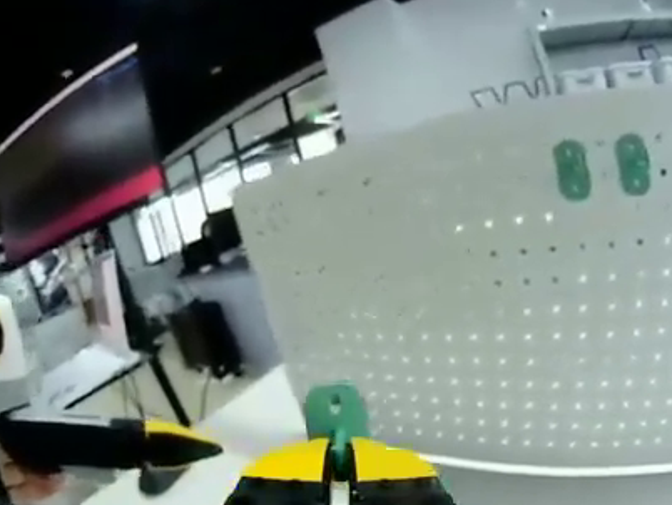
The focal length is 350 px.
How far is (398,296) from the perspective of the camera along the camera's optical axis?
337 mm

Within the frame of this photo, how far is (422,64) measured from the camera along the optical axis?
248.3 cm

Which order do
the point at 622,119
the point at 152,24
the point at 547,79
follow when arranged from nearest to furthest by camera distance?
1. the point at 622,119
2. the point at 547,79
3. the point at 152,24

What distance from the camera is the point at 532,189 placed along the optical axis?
240 mm

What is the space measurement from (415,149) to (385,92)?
267.3 cm

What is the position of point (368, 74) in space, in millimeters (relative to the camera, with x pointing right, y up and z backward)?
(263, 1472, -2654)

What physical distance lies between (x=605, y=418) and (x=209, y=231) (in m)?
3.08

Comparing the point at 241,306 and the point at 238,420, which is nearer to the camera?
the point at 238,420

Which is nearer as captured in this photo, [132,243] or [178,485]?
[178,485]

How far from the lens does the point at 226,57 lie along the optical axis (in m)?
2.88

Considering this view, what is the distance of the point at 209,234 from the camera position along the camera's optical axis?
2.96 meters

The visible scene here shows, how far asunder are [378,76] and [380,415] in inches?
109.55

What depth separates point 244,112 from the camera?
4.29 m

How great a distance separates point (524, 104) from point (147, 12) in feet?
8.71

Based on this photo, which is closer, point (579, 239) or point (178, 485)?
point (579, 239)

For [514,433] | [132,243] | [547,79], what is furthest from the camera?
[132,243]

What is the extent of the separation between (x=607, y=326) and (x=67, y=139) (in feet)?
3.14

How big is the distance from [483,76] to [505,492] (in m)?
2.74

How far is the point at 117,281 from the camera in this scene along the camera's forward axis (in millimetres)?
692

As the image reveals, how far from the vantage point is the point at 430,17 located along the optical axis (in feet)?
7.63

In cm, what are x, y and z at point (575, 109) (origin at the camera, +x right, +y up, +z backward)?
(17.5, 10.9, -20.2)

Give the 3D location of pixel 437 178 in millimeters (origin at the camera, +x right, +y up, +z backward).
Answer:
(84, 63, -282)

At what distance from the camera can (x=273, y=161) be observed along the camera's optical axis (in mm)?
4302
